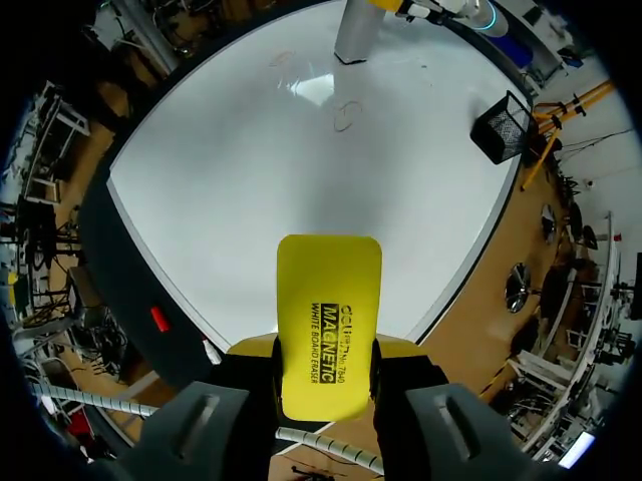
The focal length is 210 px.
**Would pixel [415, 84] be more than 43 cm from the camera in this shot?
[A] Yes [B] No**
B

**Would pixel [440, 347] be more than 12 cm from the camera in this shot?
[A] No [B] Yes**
B

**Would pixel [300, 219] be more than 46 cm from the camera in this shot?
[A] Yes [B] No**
B

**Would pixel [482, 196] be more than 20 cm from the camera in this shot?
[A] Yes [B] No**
A

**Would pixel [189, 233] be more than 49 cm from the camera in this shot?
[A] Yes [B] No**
B

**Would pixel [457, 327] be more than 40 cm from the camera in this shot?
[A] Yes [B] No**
B

